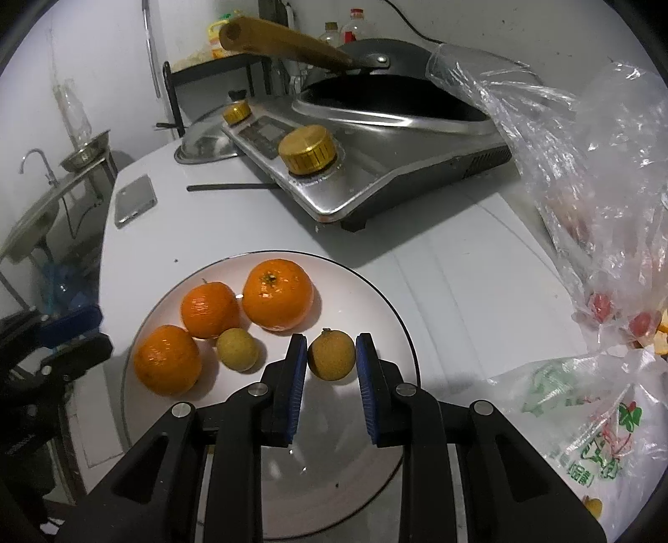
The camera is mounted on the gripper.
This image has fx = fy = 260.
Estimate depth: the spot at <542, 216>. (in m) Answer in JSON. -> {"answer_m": 0.199}
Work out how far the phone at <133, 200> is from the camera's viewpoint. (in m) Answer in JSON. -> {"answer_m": 0.318}
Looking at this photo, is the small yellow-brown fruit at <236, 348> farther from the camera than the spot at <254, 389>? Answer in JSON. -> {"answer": true}
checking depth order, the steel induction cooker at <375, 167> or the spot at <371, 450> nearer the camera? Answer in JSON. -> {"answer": "spot at <371, 450>"}
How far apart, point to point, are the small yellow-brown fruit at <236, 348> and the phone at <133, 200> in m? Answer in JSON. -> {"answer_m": 0.365}
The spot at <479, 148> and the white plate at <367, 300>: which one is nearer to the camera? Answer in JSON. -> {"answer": "white plate at <367, 300>"}
